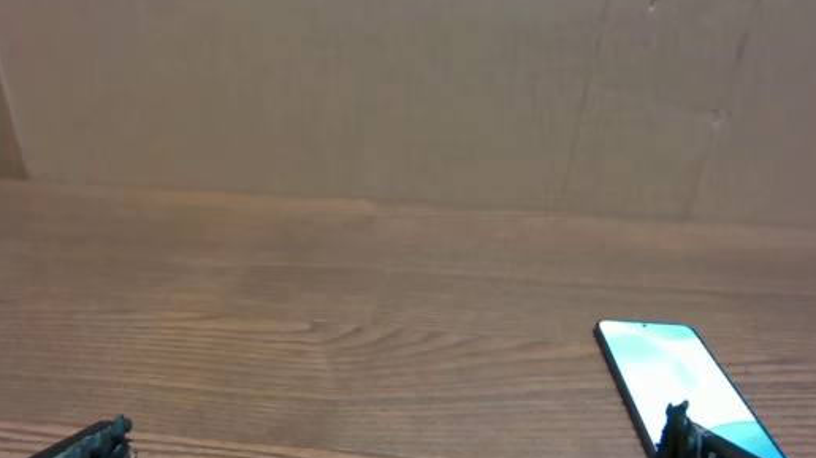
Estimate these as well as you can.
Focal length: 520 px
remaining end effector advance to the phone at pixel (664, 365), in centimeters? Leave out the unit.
22.6
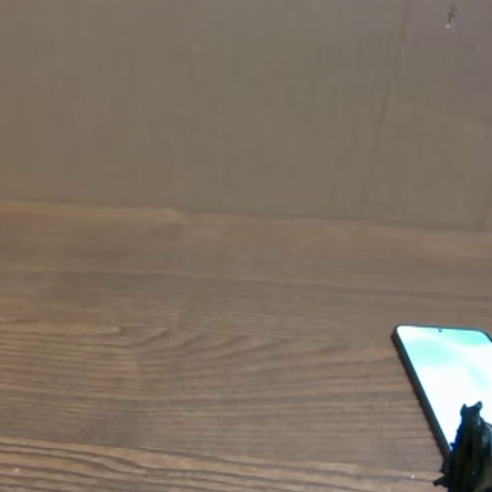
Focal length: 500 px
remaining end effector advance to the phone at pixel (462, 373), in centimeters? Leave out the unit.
22.0
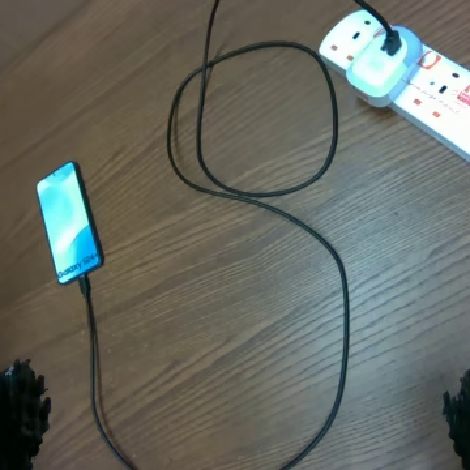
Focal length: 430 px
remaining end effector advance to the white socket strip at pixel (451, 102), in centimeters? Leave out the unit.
33.7
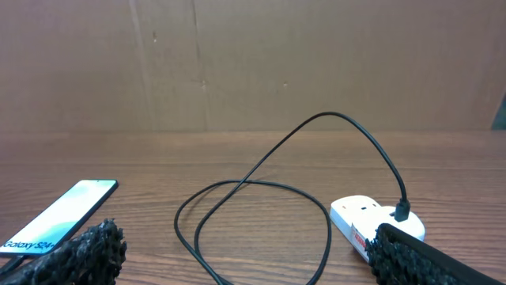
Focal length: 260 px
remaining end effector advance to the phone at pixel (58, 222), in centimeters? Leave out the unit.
20.7
